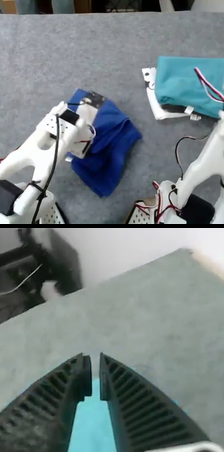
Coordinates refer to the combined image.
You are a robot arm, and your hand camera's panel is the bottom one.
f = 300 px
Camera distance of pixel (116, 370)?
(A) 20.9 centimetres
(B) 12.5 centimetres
B
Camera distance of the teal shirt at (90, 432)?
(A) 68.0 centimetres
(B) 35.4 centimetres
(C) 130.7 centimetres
B
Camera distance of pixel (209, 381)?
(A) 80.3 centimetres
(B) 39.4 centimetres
B
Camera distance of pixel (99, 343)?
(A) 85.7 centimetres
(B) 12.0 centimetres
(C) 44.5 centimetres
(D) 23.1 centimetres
C
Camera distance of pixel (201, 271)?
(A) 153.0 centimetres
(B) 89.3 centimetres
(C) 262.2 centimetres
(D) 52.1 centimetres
D
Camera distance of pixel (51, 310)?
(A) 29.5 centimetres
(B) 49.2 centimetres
B
